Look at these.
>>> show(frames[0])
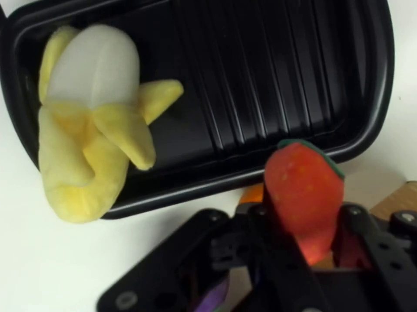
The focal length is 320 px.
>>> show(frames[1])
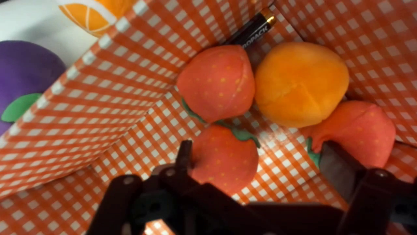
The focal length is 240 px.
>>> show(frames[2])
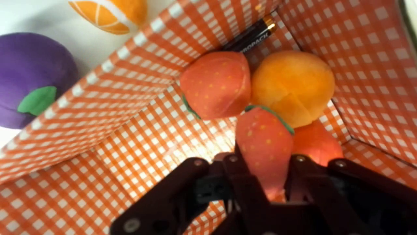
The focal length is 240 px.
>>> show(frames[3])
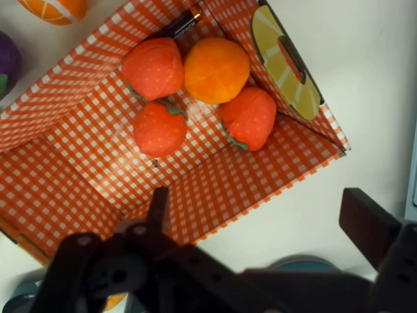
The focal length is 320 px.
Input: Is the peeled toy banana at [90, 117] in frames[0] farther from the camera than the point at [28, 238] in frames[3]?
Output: no
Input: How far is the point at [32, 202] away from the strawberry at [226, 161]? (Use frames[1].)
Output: 15 cm
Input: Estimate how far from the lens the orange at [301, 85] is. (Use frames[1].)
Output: 14 cm
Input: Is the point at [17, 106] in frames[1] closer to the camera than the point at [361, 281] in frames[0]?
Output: no
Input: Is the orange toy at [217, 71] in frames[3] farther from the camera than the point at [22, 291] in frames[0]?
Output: no
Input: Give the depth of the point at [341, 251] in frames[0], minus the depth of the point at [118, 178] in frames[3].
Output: -22 cm
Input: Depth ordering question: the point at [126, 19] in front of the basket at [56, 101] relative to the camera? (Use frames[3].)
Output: yes
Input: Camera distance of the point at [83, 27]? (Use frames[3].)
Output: 29 cm
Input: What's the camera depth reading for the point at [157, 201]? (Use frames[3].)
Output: 14 cm
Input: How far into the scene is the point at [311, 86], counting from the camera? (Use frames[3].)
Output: 22 cm
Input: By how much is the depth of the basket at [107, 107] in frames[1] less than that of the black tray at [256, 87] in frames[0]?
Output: 8 cm
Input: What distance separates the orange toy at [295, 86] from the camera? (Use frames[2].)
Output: 16 cm
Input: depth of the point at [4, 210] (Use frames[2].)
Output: 17 cm
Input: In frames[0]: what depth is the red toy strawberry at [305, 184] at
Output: 14 cm
